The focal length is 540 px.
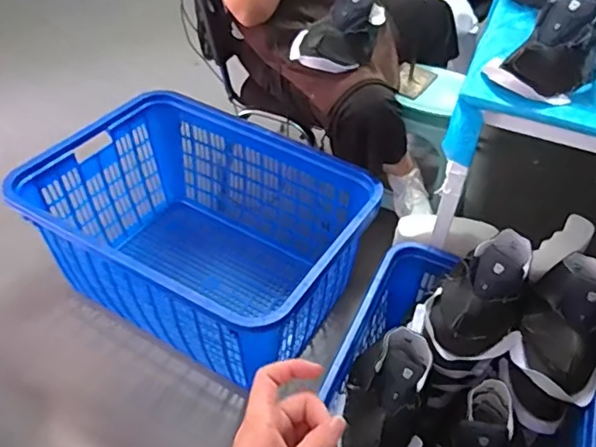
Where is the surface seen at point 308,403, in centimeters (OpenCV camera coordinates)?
(0.9, 14.7, 43.2)

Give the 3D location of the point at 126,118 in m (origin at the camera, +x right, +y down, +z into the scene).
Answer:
(-0.503, -0.309, 1.643)

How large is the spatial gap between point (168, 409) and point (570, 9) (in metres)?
1.32

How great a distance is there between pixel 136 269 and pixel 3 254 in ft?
2.57

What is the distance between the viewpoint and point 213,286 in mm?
1654

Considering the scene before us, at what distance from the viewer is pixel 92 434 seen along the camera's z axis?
138.1 centimetres

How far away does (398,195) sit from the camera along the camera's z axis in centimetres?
169.6

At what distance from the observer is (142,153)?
1733 millimetres

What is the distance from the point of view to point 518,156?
2.14 metres

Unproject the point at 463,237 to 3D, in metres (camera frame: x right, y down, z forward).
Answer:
(0.447, 0.037, 1.422)

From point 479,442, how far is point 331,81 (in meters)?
0.93

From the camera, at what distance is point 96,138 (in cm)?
156.3

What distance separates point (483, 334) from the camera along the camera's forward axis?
1067 mm

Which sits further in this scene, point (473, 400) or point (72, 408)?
point (72, 408)

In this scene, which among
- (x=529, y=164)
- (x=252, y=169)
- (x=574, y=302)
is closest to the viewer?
(x=574, y=302)

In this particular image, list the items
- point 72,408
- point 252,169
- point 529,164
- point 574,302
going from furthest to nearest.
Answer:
point 529,164 → point 252,169 → point 72,408 → point 574,302

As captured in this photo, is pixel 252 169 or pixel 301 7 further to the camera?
pixel 252 169

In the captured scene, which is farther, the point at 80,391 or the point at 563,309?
the point at 80,391

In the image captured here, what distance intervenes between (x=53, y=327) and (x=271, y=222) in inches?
26.90

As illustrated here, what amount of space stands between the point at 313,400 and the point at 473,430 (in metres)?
0.67

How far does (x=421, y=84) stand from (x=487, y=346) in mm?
914

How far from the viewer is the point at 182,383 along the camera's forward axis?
1.47 metres

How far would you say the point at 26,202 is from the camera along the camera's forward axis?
1453mm
